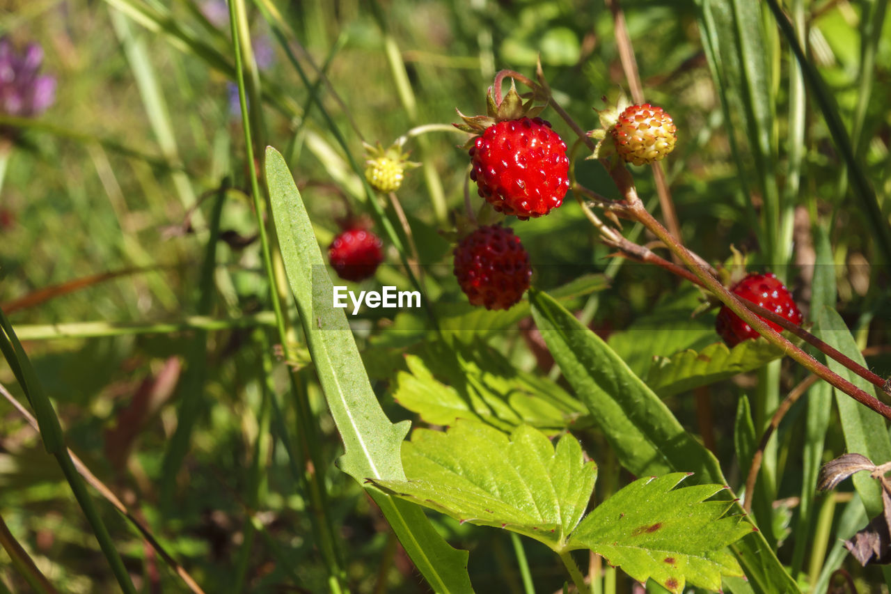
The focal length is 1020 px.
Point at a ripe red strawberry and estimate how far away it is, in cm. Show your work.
Position in the image: (517, 157)
Edge pixels: (490, 89), (543, 214)
Size in the image = √((543 - 490)² + (214 - 89)²) = 136 px
Physical size ≈ 1.7 cm
Distance from the camera = focal length × physical size / size in the image = 1020 × 1.7 / 136 = 12.8 cm
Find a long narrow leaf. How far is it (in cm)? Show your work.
Position in the image: (355, 386)
Edge pixels: (269, 147), (436, 590)
Size in the image = √((436 - 269)² + (590 - 147)²) = 473 px
Physical size ≈ 5.5 cm
Distance from the camera = focal length × physical size / size in the image = 1020 × 5.5 / 473 = 11.9 cm
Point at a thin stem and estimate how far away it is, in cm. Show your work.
Position in the image: (769, 434)
Edge pixels: (742, 507), (811, 374)
Size in the image = √((811 - 742)² + (507 - 374)²) = 150 px
Physical size ≈ 2.0 cm
Distance from the camera = focal length × physical size / size in the image = 1020 × 2.0 / 150 = 13.6 cm
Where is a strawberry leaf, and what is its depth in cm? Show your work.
Position in the image: (497, 478)
Edge pixels: (369, 480), (590, 494)
Size in the image = √((590 - 369)² + (494 - 480)²) = 221 px
Physical size ≈ 2.7 cm
Distance from the camera = focal length × physical size / size in the image = 1020 × 2.7 / 221 = 12.5 cm
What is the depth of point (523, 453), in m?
0.13
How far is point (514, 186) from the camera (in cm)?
12.5
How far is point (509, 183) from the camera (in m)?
0.12
